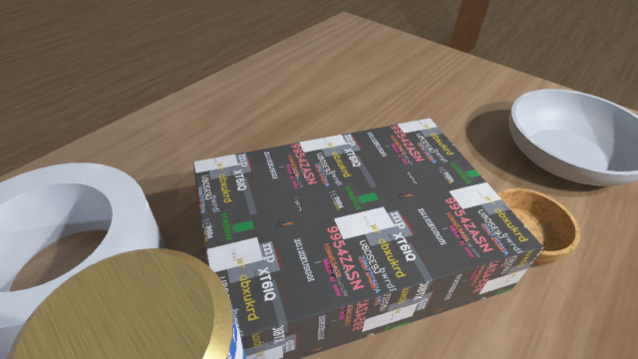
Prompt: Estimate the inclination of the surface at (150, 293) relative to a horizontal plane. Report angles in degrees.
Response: ~0 deg

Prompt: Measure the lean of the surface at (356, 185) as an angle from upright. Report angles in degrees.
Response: ~90 deg

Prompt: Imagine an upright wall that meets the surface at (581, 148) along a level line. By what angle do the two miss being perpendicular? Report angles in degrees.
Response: ~0 deg

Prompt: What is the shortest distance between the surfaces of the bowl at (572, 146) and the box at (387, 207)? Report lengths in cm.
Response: ~7.9 cm

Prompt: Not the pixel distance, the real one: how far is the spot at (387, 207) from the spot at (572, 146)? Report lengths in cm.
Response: ~23.4 cm

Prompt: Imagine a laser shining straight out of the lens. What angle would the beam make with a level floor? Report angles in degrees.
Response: ~45 deg

